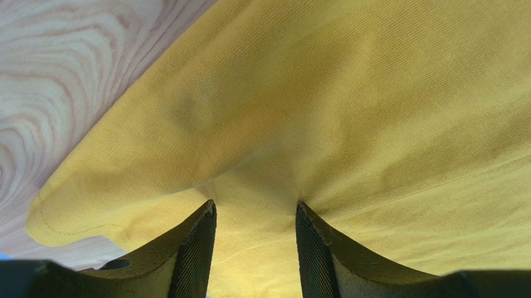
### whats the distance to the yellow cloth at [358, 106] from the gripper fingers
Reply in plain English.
Approximately 7 cm.

